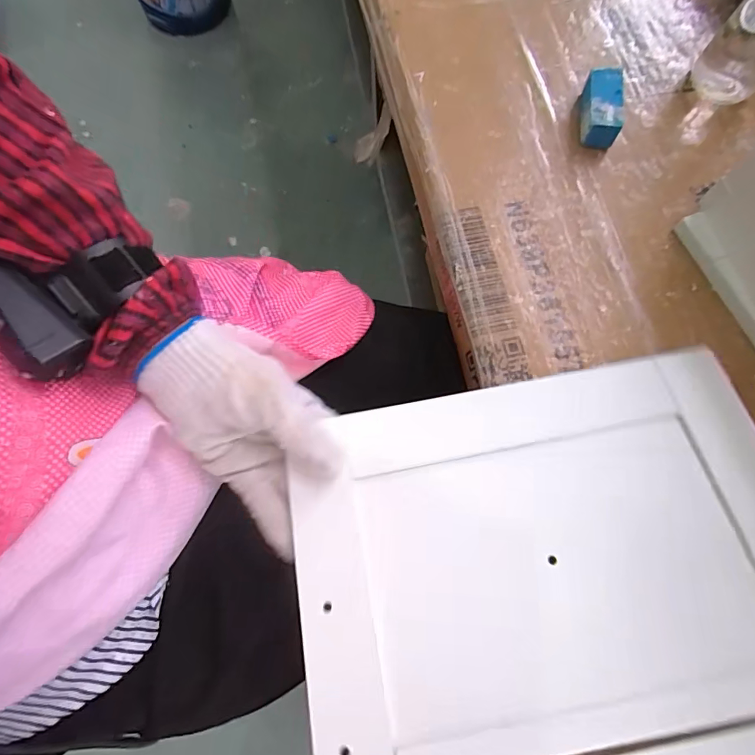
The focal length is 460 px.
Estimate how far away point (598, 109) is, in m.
0.350
